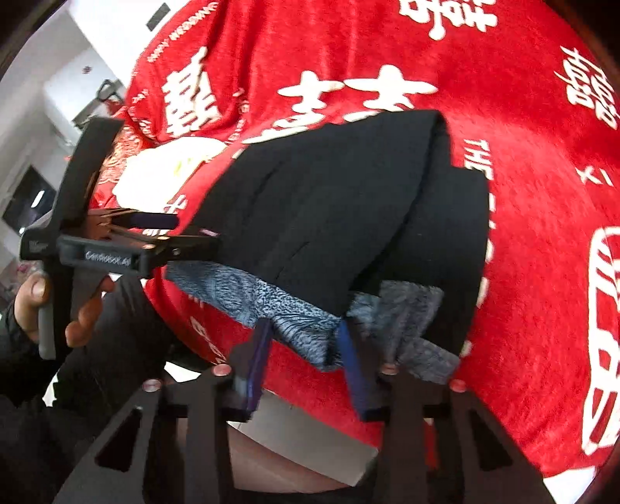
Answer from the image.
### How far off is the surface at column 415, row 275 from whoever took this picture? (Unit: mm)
123 mm from the camera.

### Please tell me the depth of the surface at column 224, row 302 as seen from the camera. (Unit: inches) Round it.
Estimated at 7 in.

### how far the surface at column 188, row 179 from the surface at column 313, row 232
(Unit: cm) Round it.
Close to 52 cm.

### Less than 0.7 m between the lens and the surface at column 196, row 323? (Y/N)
Y

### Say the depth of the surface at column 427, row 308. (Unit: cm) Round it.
11 cm from the camera.

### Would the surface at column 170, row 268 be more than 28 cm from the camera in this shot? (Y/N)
N

